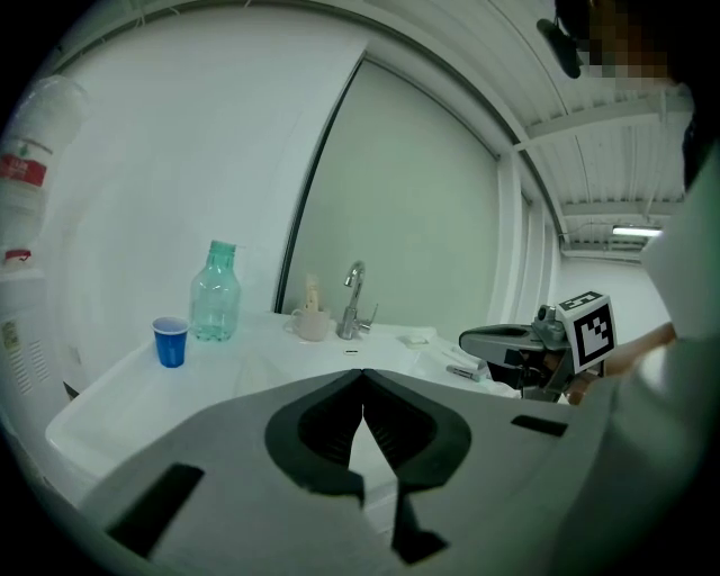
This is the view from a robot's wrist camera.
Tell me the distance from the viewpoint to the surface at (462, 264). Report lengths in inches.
42.2 in
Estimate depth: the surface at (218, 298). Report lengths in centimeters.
33.7 cm
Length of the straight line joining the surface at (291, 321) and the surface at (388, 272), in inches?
20.2 in
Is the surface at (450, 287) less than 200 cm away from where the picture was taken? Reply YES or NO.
YES
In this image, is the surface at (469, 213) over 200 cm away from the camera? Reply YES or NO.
NO
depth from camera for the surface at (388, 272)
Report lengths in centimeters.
83.5 cm
